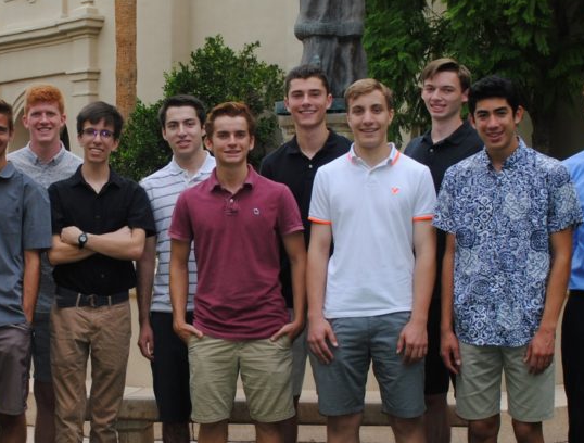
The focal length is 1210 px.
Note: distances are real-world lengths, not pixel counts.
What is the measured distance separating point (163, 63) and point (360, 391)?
699 inches

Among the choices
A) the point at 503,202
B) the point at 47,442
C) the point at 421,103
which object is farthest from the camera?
the point at 421,103

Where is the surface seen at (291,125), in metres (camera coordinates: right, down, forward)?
(-0.01, -0.77, 9.77)

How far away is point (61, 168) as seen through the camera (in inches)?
250

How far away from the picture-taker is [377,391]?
8226 millimetres

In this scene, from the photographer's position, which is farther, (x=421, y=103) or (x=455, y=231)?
(x=421, y=103)

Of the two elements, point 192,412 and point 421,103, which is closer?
point 192,412

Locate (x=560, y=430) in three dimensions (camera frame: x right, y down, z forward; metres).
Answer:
(1.70, 1.33, 7.85)

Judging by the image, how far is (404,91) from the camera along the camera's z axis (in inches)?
645

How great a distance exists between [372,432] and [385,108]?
309 centimetres

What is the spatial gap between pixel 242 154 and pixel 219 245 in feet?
1.41

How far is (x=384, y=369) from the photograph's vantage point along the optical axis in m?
5.32

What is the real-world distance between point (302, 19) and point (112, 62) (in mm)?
14714

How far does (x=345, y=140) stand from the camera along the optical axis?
6083 millimetres

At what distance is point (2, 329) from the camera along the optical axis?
5.64m

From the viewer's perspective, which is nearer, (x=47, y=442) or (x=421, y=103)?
(x=47, y=442)

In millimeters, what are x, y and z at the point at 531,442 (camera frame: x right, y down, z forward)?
(1005, 930, 5194)

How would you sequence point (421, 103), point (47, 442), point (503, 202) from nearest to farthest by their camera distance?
point (503, 202) < point (47, 442) < point (421, 103)

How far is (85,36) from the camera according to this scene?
24480 millimetres

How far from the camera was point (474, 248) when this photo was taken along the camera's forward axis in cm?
519

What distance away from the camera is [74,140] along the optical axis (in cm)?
2654

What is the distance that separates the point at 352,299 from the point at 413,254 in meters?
0.33

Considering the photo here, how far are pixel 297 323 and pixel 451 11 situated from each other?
1030cm
